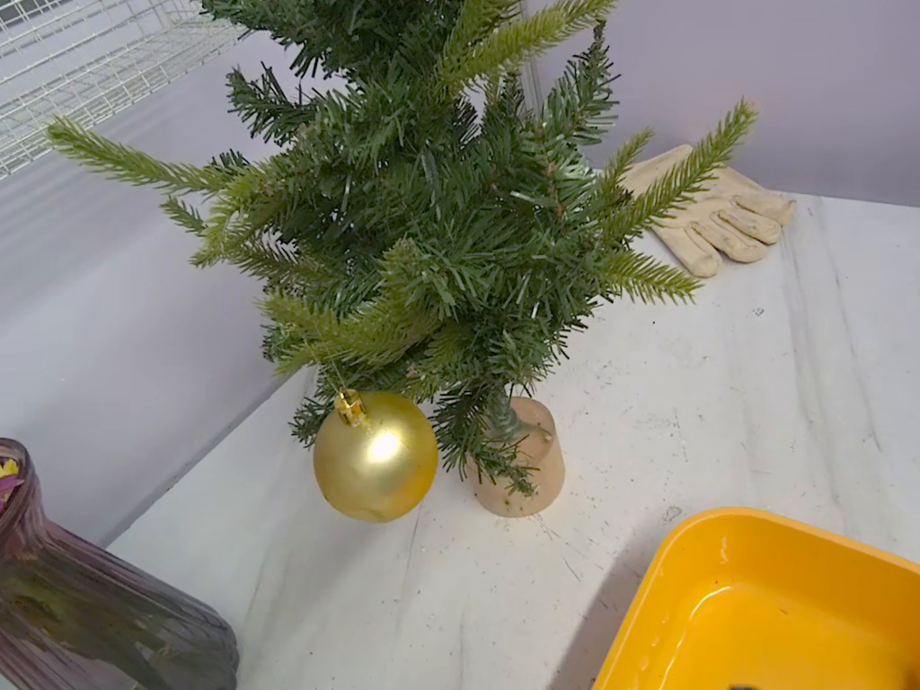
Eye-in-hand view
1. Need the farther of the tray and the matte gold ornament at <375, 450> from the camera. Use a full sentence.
In terms of distance to the camera, between the tray and the matte gold ornament at <375, 450> the larger belongs to the tray.
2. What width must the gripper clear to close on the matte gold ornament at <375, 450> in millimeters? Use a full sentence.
Width-wise, the matte gold ornament at <375, 450> comes in at 56 millimetres.
